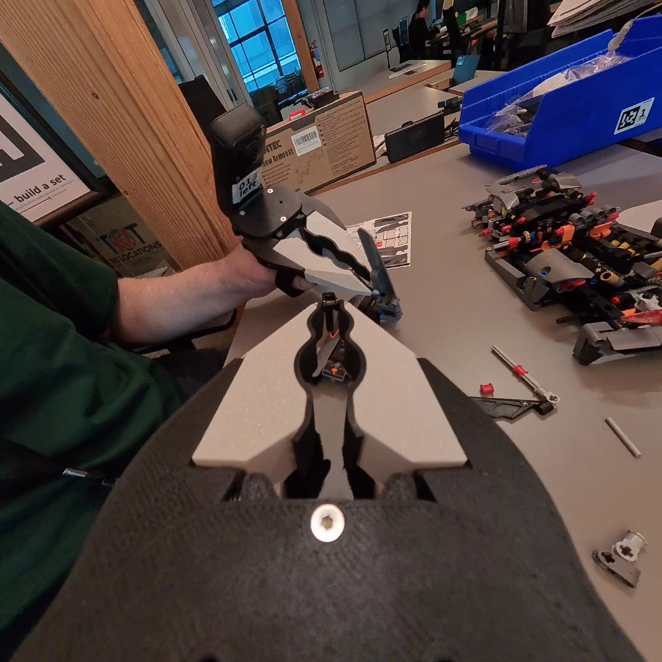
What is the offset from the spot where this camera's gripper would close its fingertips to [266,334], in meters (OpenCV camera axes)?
(-0.084, 0.020, 0.210)

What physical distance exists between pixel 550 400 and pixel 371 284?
163 mm

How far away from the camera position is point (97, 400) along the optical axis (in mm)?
257

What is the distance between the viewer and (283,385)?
83mm

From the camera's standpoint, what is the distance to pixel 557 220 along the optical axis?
27.4cm

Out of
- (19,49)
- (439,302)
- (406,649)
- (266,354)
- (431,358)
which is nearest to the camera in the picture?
(406,649)

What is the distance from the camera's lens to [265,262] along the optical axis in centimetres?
26.6

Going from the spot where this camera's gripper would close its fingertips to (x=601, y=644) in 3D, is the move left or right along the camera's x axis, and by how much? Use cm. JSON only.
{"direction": "right", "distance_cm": 3.9}

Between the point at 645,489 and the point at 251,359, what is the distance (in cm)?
22.2

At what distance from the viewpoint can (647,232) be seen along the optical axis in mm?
255

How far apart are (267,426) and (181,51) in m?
5.09

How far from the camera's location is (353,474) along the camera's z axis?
207 millimetres

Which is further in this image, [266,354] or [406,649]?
[266,354]

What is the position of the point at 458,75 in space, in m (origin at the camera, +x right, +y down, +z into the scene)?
(0.536, -1.073, 1.166)

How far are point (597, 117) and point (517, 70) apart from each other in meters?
0.21

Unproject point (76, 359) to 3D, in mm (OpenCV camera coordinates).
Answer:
(-233, 26, 255)

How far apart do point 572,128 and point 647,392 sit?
0.39 meters

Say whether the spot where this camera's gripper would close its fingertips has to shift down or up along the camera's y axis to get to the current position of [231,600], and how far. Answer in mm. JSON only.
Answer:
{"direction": "down", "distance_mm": 54}

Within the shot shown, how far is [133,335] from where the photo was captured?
16.33 inches

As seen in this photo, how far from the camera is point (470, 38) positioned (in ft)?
10.73

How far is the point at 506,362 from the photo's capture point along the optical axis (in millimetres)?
226

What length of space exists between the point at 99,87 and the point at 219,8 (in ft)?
21.79

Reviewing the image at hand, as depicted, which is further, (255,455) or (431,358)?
(431,358)

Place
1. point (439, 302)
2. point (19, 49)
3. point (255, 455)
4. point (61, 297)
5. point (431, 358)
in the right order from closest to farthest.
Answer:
point (255, 455) < point (431, 358) < point (439, 302) < point (61, 297) < point (19, 49)

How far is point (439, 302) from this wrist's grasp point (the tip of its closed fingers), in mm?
192

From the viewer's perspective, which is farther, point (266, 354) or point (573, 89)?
point (573, 89)

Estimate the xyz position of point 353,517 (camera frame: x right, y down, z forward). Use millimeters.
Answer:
(4, 34, 51)
